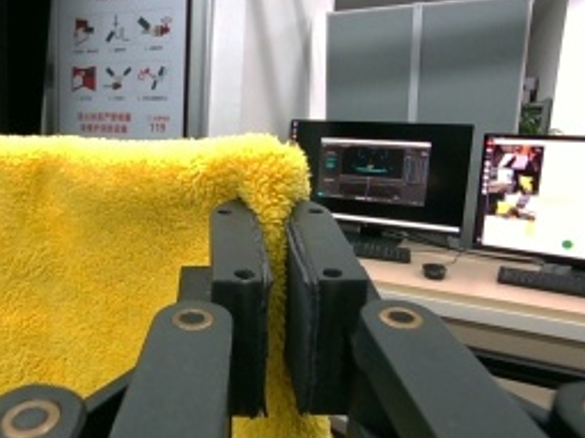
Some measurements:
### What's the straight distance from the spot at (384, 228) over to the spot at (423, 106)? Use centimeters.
48.7 centimetres

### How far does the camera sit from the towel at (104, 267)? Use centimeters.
15.5 centimetres

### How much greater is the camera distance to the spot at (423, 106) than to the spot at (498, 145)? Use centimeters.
32.9 centimetres

